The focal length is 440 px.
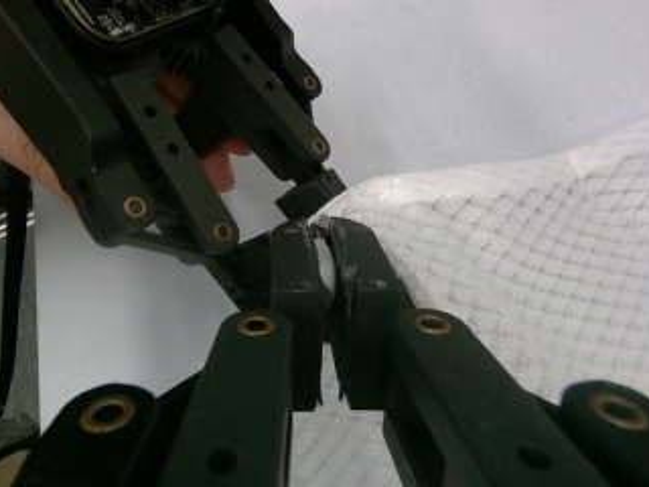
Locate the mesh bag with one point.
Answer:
[552,264]

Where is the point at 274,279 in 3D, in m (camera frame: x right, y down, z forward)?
(-0.009, 0.006, 0.078)

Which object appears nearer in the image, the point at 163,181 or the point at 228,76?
the point at 163,181

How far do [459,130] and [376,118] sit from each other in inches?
1.51

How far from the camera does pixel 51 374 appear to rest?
7.15 inches

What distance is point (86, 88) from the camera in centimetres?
9.5

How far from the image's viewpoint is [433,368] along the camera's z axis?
6.0 centimetres

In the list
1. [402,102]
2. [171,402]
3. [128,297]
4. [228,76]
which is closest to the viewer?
[171,402]

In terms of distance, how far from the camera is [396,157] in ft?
0.655

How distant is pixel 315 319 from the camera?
75 mm

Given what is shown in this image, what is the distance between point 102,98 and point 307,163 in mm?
64

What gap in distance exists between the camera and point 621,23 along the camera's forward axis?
211 millimetres

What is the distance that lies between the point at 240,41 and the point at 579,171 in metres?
0.134

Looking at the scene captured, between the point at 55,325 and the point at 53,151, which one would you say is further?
the point at 55,325

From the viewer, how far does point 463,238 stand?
6.36 inches

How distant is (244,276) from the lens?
0.105 meters

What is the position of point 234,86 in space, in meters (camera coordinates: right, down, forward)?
(-0.028, -0.049, 0.136)

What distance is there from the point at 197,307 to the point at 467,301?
0.106 metres
